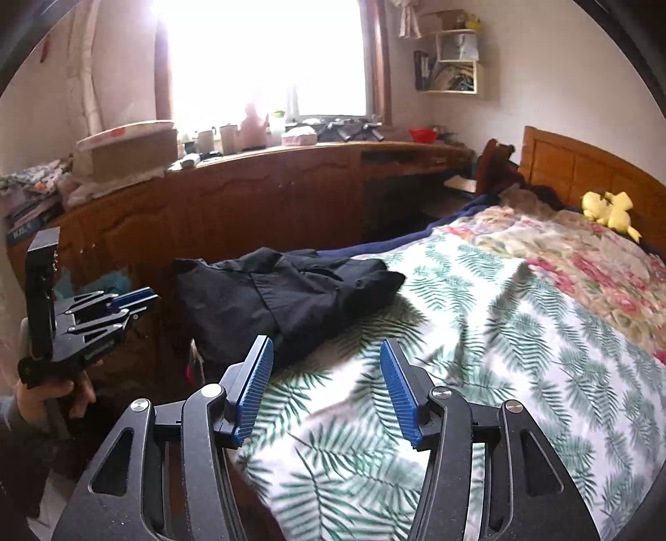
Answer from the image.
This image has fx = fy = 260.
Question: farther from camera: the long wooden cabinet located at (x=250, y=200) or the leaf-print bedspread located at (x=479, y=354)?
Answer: The long wooden cabinet.

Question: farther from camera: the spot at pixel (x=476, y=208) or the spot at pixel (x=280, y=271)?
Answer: The spot at pixel (x=476, y=208).

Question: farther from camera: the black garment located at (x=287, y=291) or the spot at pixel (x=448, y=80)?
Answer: The spot at pixel (x=448, y=80).

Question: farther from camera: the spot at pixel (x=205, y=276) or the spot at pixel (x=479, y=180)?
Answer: The spot at pixel (x=479, y=180).

